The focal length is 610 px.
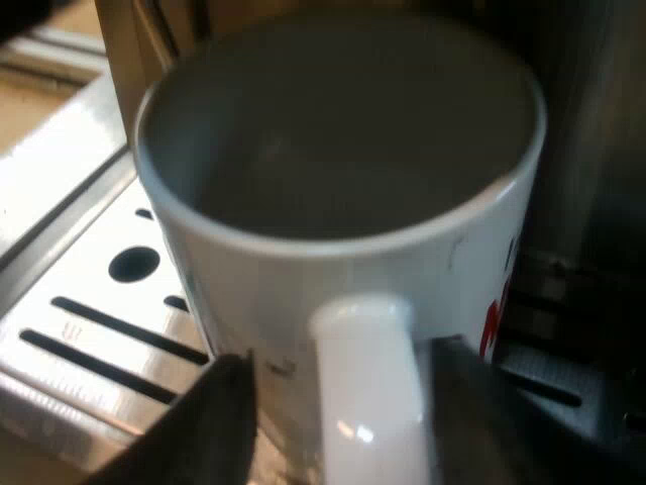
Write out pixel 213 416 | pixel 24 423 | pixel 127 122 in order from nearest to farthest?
pixel 213 416 < pixel 24 423 < pixel 127 122

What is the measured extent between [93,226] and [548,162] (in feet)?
0.575

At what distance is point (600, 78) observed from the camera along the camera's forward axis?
0.552 ft

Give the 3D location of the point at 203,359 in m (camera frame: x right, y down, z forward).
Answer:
(-0.043, 0.035, 0.205)

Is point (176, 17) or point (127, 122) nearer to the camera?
point (176, 17)

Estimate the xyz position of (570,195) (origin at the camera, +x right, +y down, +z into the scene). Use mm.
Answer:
(77, -19, 199)

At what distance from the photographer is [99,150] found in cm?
29.3

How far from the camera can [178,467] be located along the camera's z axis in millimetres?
84

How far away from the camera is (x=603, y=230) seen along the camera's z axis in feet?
0.668

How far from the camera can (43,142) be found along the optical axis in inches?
11.82

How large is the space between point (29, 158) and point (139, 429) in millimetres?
165

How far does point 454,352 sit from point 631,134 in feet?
0.342

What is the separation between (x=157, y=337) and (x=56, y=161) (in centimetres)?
12.7

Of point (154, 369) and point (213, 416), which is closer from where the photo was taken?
point (213, 416)

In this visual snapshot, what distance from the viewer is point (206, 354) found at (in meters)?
0.205

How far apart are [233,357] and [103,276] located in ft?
0.443

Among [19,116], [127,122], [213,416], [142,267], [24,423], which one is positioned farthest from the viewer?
[19,116]

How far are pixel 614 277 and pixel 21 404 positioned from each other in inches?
7.90

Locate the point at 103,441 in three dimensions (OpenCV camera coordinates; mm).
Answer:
(-69, 57, 189)

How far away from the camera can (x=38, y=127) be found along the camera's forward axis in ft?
1.017

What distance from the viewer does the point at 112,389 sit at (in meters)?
0.200

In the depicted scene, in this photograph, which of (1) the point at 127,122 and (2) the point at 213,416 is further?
(1) the point at 127,122

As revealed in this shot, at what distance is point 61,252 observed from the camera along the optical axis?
24.5cm
